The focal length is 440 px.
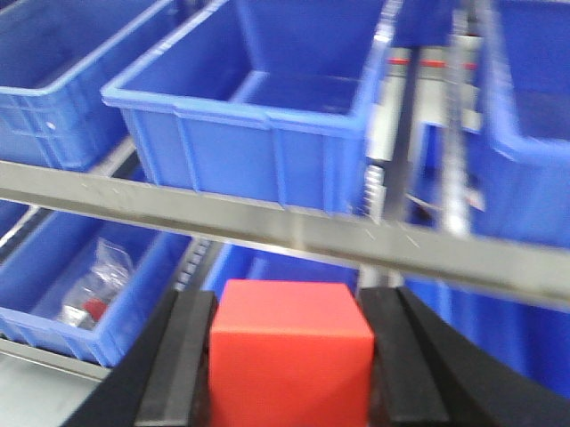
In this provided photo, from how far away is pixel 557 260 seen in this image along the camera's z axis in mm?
565

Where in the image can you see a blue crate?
(259, 108)

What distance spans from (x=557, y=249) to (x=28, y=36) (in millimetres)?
1106

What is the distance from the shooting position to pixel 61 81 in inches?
26.50

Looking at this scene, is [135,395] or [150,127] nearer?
[135,395]

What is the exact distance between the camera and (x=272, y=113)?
543 millimetres

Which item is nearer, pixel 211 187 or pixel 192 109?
pixel 192 109

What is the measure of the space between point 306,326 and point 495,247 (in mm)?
557

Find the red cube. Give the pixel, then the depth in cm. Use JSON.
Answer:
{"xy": [289, 351], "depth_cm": 9.5}

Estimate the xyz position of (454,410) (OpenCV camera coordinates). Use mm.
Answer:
(28, 35, 75)

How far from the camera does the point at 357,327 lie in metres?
0.10

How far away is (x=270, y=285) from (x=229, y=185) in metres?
0.54

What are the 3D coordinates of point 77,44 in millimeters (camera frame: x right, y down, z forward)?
(-507, -380, 1087)

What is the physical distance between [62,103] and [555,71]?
87.2 cm

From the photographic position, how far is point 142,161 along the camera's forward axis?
682 millimetres

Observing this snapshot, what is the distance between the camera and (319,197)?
0.62m

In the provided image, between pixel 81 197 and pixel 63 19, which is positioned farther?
pixel 63 19

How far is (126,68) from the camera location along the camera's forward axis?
801 mm

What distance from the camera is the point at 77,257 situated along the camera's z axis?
4.342 ft
